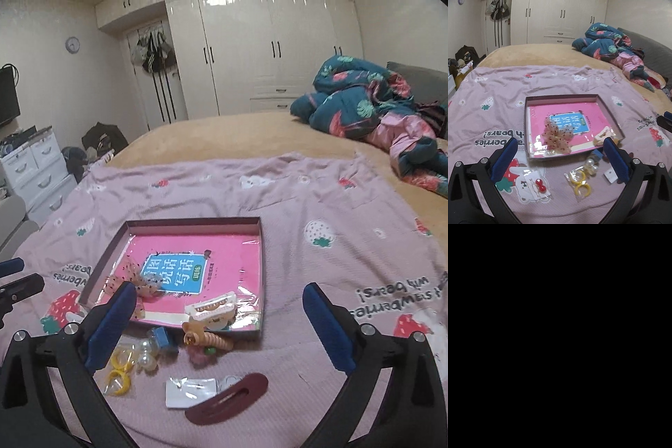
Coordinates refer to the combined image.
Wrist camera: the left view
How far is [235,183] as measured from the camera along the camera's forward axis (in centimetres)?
57.0

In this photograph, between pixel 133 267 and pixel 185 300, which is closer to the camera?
pixel 185 300

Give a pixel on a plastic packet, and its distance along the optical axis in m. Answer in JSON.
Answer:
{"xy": [190, 393], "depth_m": 0.195}

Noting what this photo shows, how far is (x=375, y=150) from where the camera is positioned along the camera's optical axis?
74.6cm

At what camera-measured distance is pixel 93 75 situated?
70.46 inches

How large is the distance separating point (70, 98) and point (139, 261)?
2.376 meters

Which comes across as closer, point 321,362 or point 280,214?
point 321,362

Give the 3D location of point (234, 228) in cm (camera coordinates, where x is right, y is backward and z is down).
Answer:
(2.0, -42.2, 0.9)

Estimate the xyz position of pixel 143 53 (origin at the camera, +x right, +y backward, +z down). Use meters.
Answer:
(-1.169, -2.202, -2.527)

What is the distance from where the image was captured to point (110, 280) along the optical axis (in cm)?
30.9

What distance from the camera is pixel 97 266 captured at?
0.350 m

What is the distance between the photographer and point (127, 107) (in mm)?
2606

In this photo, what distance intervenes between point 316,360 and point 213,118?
1.660 meters

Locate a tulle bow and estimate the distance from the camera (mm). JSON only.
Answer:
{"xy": [139, 282], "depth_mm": 331}

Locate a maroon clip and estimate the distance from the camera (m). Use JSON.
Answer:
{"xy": [227, 401], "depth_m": 0.178}

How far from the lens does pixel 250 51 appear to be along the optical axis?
1.840 meters

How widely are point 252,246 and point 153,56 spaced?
3308 millimetres

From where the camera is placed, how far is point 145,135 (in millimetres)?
1379

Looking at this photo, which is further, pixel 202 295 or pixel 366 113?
pixel 366 113

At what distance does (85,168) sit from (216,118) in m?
1.162

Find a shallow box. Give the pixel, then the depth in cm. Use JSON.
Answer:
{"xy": [194, 222], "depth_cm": 43.1}
